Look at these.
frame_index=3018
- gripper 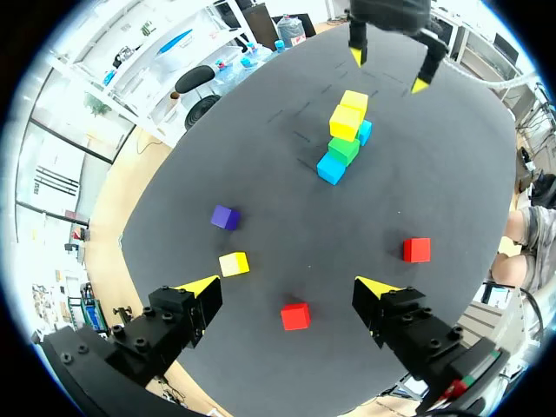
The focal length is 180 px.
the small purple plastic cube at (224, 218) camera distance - 26.3 centimetres
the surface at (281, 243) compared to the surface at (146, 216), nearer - The surface at (281, 243)
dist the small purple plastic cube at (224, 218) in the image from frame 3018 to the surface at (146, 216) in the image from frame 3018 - 27.1 centimetres
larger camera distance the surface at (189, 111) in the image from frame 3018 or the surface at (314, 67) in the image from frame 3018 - The surface at (189, 111) in the image from frame 3018
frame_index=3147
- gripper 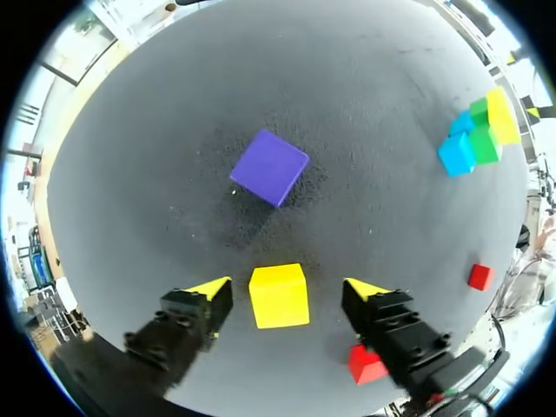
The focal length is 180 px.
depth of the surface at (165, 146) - 11.3 centimetres
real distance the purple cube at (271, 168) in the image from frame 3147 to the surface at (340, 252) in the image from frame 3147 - 7.6 centimetres
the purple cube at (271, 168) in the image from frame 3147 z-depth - 8.9 centimetres
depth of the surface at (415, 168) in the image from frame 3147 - 12.4 centimetres
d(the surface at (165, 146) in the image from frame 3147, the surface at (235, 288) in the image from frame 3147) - 12.0 centimetres
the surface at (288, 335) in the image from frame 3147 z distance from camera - 12.3 centimetres
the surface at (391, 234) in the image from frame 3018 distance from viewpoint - 22.4 centimetres
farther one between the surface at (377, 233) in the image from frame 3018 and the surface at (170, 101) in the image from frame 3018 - The surface at (170, 101) in the image from frame 3018
